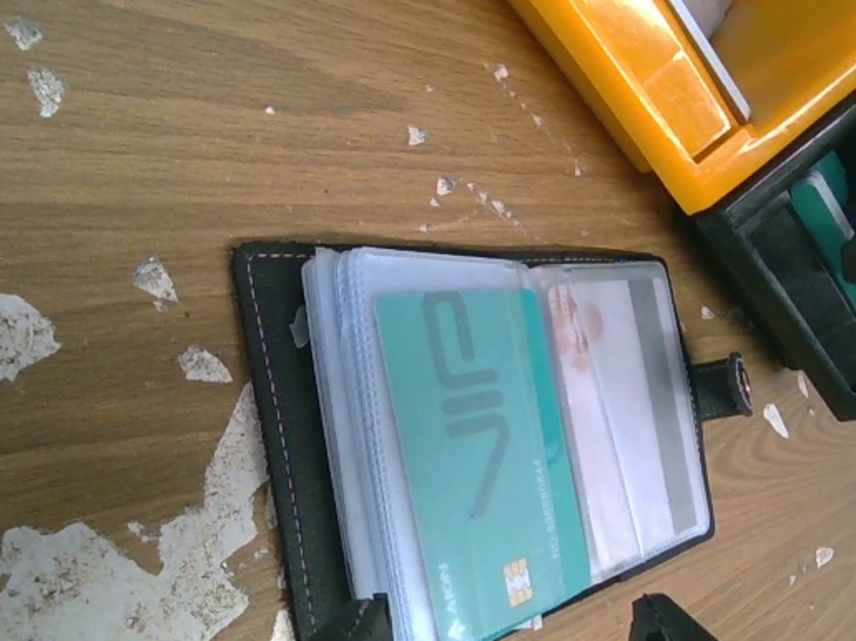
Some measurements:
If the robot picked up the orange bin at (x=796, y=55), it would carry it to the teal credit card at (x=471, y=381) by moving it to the left in the frame.
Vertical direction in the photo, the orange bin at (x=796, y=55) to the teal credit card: down.
